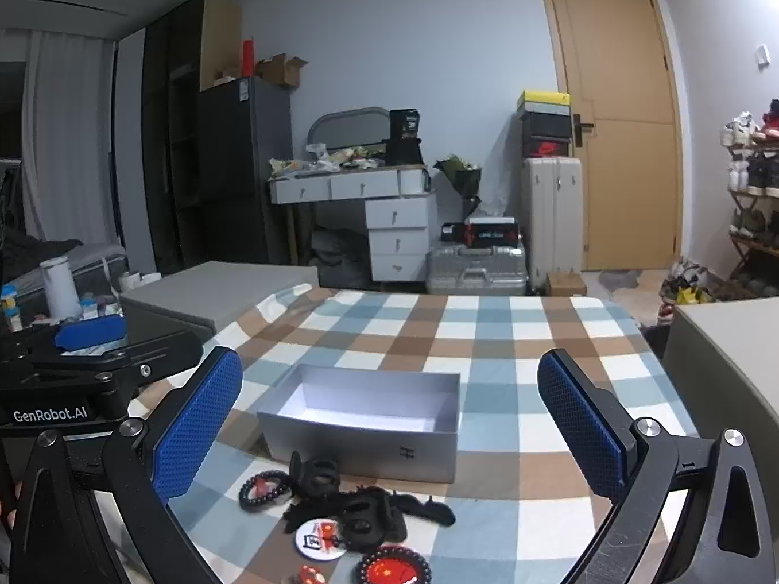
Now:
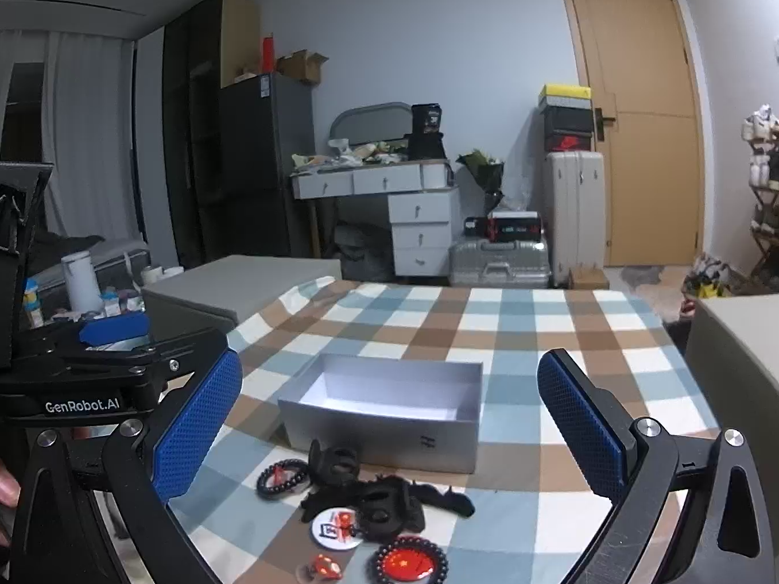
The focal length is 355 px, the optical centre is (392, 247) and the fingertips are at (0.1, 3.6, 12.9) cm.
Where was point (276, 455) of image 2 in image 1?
[258, 467]
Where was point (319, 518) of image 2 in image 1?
[302, 529]
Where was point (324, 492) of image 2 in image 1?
[305, 503]
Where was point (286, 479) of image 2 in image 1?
[267, 491]
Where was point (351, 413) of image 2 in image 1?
[330, 424]
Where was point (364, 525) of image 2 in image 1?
[347, 535]
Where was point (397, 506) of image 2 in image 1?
[378, 516]
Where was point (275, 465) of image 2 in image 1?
[256, 477]
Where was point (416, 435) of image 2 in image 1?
[395, 446]
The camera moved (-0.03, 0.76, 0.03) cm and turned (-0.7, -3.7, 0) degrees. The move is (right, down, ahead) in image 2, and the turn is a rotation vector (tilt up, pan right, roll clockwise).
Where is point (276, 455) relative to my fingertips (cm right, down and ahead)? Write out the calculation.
Same point in image 1: (258, 467)
Lens distortion: too large to triangulate
Estimated depth ≈ 29.5 cm
Right of the camera ≈ -11.4 cm
Down from the camera ≈ 20.6 cm
From the fingertips = (right, down, depth) - fingertips = (-11.4, 20.6, 29.5) - (0.1, 3.6, 12.9) = (-11.5, 17.0, 16.6) cm
Between the fingers? no
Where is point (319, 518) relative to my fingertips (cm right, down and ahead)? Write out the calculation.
Same point in image 1: (302, 529)
Lens distortion: too large to triangulate
Estimated depth ≈ 21.4 cm
Right of the camera ≈ -5.7 cm
Down from the camera ≈ 21.2 cm
From the fingertips = (right, down, depth) - fingertips = (-5.7, 21.2, 21.4) - (0.1, 3.6, 12.9) = (-5.8, 17.6, 8.5) cm
Between the fingers? no
